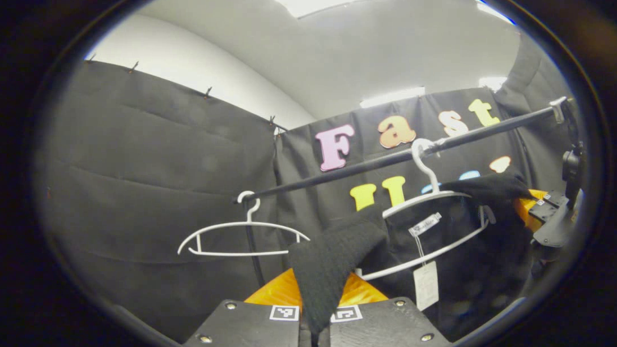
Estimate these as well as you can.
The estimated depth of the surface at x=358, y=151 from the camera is 1193 millimetres.
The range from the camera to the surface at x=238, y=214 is 1002 millimetres.
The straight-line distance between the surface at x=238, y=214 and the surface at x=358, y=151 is 905 millimetres.
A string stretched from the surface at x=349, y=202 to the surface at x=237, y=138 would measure 937 millimetres.
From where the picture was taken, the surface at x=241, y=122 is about 1336 millimetres away.
